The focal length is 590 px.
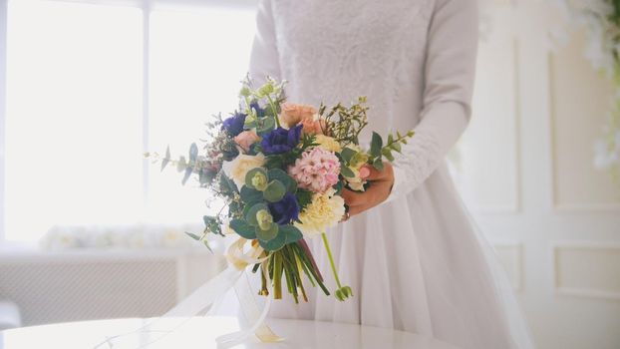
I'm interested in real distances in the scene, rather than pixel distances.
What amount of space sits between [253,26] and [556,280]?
238 cm

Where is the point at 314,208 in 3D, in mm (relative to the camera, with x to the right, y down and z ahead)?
(6, 46, 781)

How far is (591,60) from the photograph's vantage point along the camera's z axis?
2982 mm

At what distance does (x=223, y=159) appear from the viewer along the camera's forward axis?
83cm

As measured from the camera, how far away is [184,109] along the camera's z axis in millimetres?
3617

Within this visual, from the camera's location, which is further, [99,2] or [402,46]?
[99,2]

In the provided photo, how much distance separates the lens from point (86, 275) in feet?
9.96

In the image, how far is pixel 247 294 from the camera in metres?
0.95

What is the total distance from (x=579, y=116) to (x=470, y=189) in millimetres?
787

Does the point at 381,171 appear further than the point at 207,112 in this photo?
No

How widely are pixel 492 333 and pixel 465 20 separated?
64cm

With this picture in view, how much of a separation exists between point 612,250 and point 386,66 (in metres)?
2.21

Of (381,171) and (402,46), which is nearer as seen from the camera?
(381,171)

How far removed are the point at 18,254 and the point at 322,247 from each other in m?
2.38

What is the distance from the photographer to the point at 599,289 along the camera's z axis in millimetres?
2938

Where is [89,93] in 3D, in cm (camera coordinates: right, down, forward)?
(-130, -48, 344)

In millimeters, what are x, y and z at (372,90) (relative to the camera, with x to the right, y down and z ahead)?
(135, -183, 1271)

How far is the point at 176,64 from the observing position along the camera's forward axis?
362 cm

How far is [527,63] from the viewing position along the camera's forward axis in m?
3.30

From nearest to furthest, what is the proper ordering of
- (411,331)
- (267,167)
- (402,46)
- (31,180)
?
1. (267,167)
2. (411,331)
3. (402,46)
4. (31,180)

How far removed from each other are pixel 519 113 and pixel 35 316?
2830mm

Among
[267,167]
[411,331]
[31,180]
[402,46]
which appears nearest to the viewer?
[267,167]

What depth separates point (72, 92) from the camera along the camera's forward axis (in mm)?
3410
